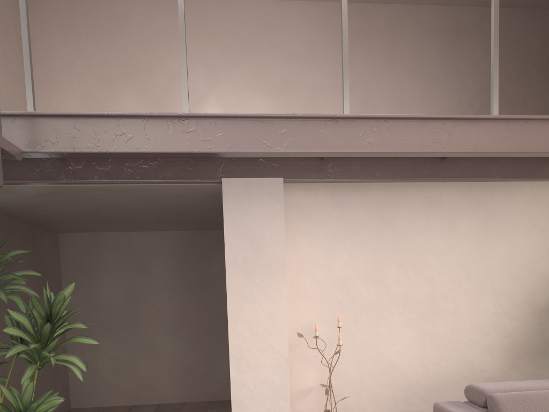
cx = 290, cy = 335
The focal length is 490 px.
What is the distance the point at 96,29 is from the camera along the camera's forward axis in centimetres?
482

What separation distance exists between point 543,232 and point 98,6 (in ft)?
15.4

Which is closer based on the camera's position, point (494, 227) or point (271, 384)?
point (271, 384)

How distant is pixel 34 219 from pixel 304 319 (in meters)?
2.88

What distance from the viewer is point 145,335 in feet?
18.7

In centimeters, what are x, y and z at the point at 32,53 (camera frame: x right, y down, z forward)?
(-254, -277, 478)

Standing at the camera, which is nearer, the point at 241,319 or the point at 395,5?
the point at 241,319

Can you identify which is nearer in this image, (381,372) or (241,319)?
(241,319)

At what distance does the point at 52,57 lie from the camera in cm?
480

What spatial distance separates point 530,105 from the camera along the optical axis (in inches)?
211

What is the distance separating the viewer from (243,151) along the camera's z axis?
260 centimetres

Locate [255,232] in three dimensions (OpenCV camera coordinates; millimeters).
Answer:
(-233, -682, 3191)

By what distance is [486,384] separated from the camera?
286 cm

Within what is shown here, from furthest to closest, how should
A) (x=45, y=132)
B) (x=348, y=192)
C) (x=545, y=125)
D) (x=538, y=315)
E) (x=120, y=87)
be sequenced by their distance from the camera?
(x=120, y=87), (x=538, y=315), (x=348, y=192), (x=545, y=125), (x=45, y=132)

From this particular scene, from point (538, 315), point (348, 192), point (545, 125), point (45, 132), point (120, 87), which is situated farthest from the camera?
point (120, 87)

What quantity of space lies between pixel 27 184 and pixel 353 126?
2121mm

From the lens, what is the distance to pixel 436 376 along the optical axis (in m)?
3.61

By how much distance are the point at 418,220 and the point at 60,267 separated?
13.4 feet

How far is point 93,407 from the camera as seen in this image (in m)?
5.71

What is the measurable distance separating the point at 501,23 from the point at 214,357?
4861 millimetres

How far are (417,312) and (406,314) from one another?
0.27 feet

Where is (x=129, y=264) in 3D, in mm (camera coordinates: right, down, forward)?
(-1867, -823, 5618)

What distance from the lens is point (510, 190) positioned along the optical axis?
3.55m
